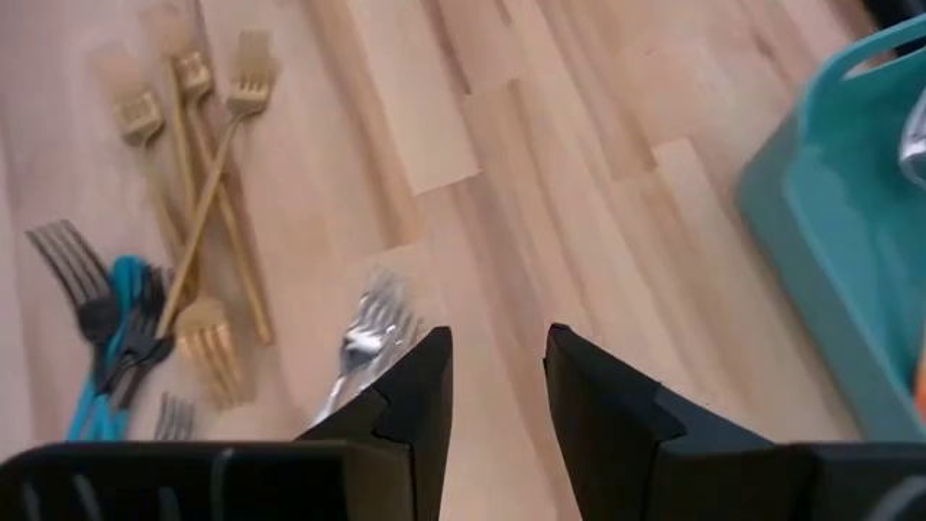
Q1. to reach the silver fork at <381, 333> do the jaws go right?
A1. no

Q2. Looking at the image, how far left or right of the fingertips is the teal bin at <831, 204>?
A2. 7.4 inches right

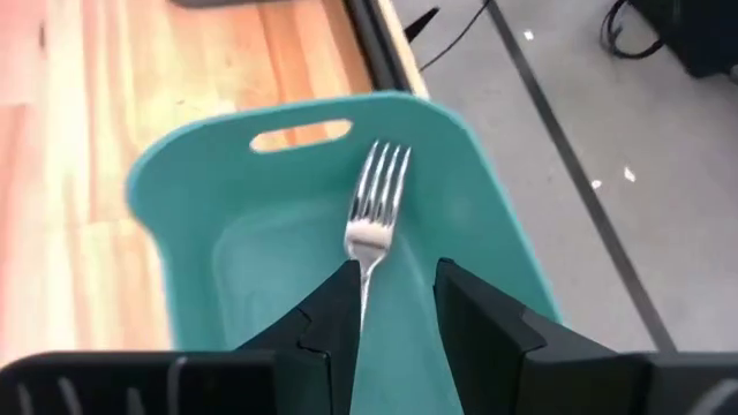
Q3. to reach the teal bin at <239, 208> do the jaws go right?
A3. no

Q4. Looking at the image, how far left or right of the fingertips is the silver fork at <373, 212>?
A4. 0.3 inches left

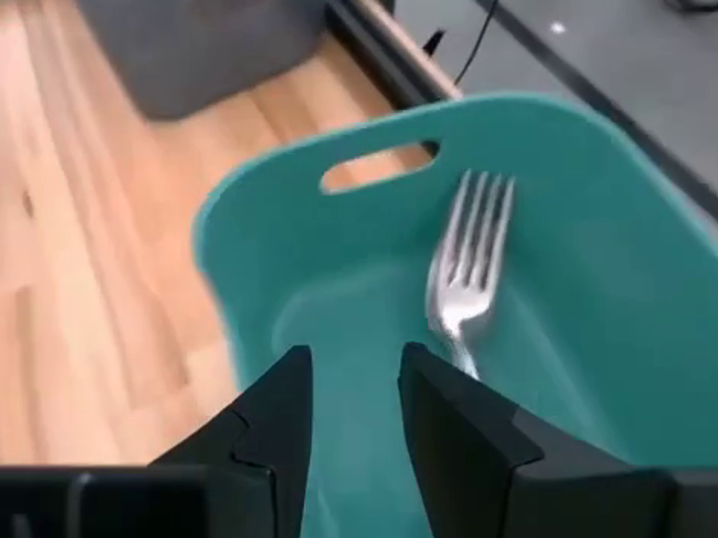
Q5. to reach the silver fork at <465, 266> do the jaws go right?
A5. yes

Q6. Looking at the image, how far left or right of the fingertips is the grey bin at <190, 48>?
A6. 3.4 inches left

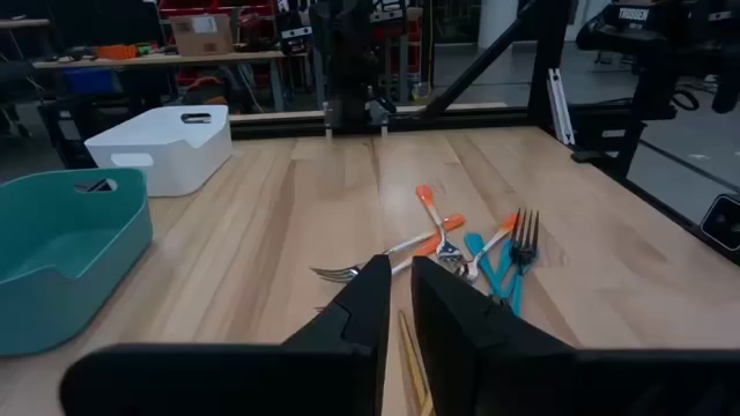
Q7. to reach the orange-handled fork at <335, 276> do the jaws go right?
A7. no

